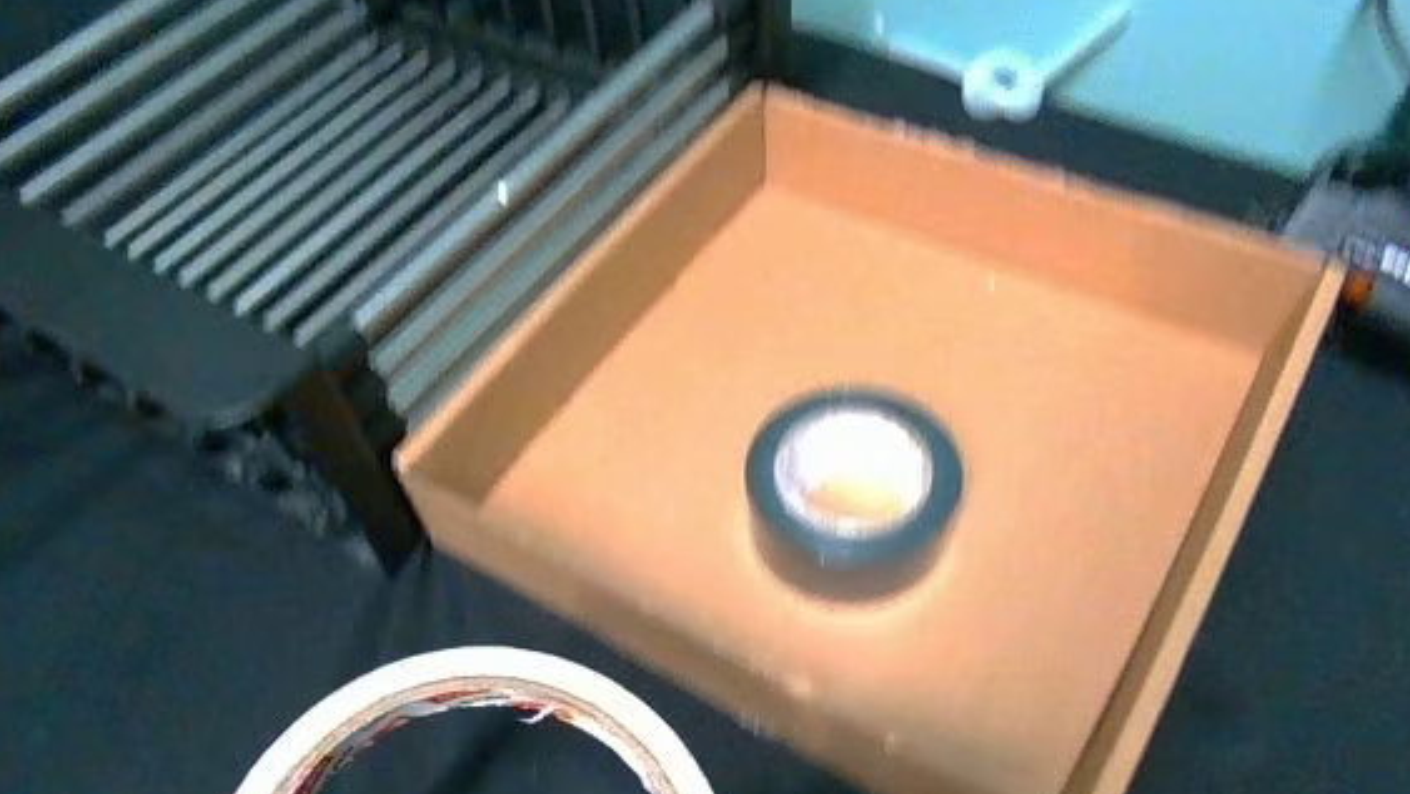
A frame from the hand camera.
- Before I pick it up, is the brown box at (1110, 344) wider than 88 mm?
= Yes
